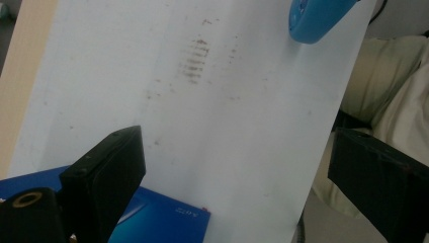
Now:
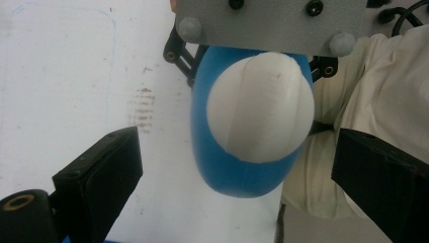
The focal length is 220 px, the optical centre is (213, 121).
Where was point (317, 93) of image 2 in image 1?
[362, 84]
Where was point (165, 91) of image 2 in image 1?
[220, 46]
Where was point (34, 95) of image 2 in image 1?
[92, 30]
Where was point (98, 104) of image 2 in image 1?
[152, 48]
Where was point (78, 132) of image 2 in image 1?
[126, 72]
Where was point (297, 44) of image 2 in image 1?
moved
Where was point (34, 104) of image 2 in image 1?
[90, 38]
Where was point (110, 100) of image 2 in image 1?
[164, 46]
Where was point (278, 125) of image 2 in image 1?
moved
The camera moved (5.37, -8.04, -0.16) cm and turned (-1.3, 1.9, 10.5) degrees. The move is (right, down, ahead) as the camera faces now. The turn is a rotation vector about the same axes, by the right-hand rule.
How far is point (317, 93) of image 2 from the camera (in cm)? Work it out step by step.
In image 1: (362, 84)
Lens distortion: small
Corrected for the turn = (362, 84) rotated by (1.3, -1.9, -10.5) degrees = (343, 54)
Disparity in y = 54 − 93 = -39 px
Pixels from centre = 54 − 121 = -67 px
Depth = (focal length × move down − pixels from centre × move ahead) ÷ disparity = (220 × (-8.04) − (-67) × (-0.16)) ÷ (-39) = (-1768.8 − 10.72) ÷ (-39) = -1779.52 ÷ (-39) = 45.6 cm
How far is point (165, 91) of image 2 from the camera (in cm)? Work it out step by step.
In image 1: (220, 46)
Lens distortion: small
Corrected for the turn = (220, 46) rotated by (1.3, -1.9, -10.5) degrees = (198, 41)
Disparity in y = 41 − 91 = -50 px
Pixels from centre = 41 − 121 = -80 px
Depth = (focal length × move down − pixels from centre × move ahead) ÷ disparity = (220 × (-8.04) − (-80) × (-0.16)) ÷ (-50) = (-1768.8 − 12.8) ÷ (-50) = -1781.6 ÷ (-50) = 35.6 cm
